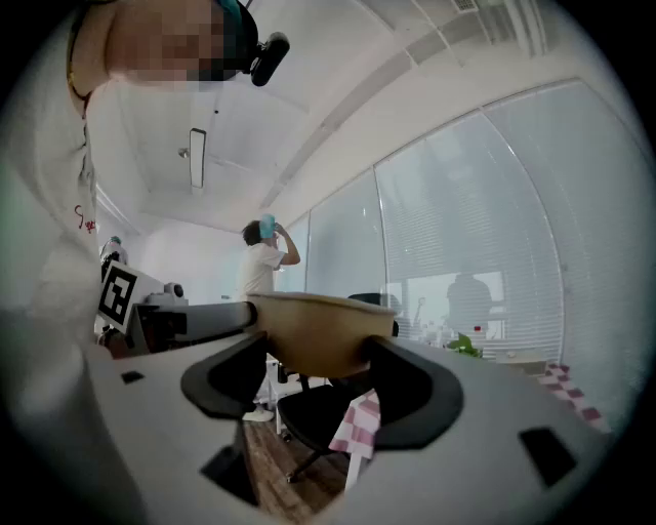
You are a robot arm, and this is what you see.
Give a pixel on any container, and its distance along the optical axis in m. (323, 333), 0.08 m
